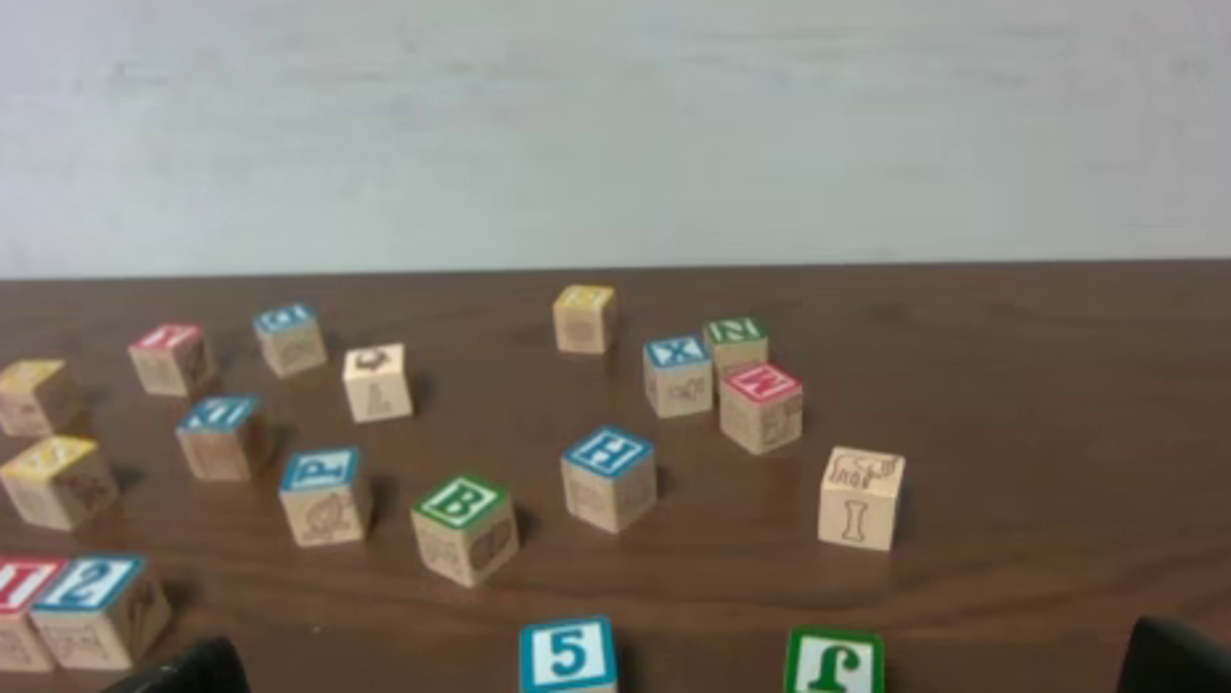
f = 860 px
The cube at (101, 609) is approximately 5 centimetres in width.
In the comparison between the cream fish block at (59, 482) and the cube at (101, 609), the closer to the camera is the cube.
